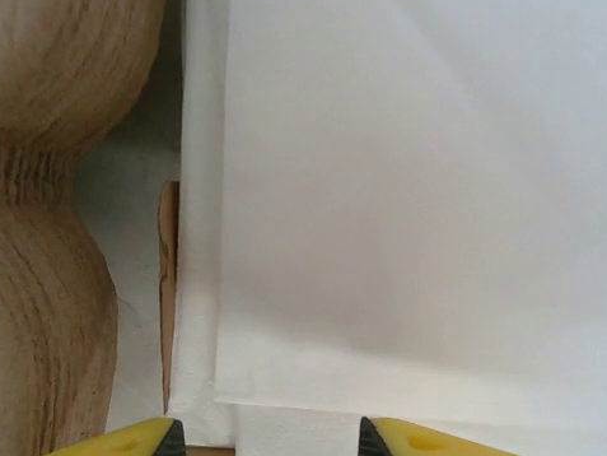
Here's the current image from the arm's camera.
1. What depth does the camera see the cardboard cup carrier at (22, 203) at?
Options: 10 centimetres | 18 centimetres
10 centimetres
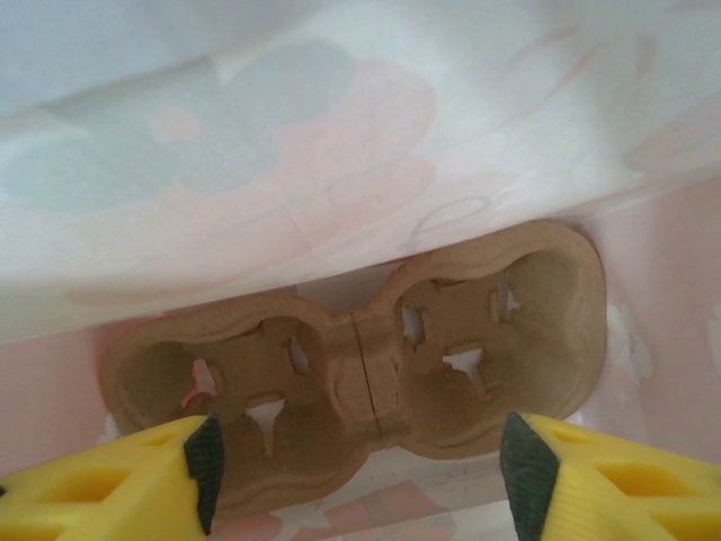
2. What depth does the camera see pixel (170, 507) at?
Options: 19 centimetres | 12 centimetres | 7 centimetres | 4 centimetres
7 centimetres
